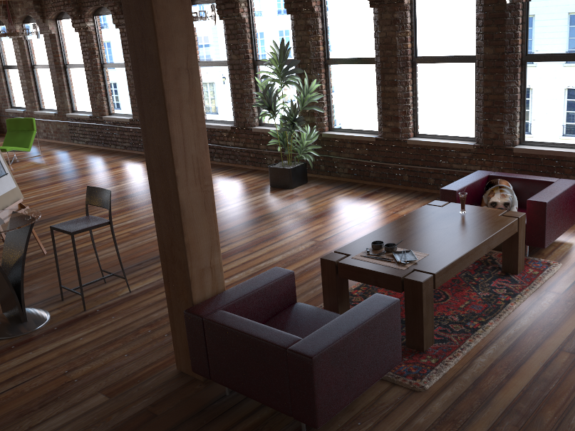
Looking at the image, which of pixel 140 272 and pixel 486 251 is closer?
pixel 486 251

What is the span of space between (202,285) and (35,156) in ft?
33.6

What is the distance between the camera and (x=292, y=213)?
7891mm

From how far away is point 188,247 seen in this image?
13.3 feet

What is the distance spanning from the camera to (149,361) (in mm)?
4656

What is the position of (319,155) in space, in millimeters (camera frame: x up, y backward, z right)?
(870, -9150, 467)

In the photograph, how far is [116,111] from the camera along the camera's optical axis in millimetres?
13083

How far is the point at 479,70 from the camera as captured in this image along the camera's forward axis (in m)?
7.42

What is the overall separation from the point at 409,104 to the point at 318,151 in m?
1.73

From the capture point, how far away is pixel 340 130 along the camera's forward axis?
9235mm

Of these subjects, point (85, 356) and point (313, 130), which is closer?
point (85, 356)

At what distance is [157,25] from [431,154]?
205 inches

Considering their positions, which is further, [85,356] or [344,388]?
[85,356]

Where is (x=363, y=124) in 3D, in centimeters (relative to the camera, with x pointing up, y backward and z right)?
(130, -894, 109)

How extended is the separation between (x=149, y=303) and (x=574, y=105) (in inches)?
198

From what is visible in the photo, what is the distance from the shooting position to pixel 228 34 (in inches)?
396

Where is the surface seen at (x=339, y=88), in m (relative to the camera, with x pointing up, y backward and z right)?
(1.83, -9.06, 0.75)

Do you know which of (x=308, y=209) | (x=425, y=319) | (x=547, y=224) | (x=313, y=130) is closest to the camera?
(x=425, y=319)

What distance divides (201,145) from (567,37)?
15.7 feet

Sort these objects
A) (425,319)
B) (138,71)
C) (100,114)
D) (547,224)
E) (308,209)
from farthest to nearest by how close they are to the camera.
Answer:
1. (100,114)
2. (308,209)
3. (547,224)
4. (425,319)
5. (138,71)

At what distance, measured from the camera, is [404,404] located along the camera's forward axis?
3.86m

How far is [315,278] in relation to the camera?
586 centimetres

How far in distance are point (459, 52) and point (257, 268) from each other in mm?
3805
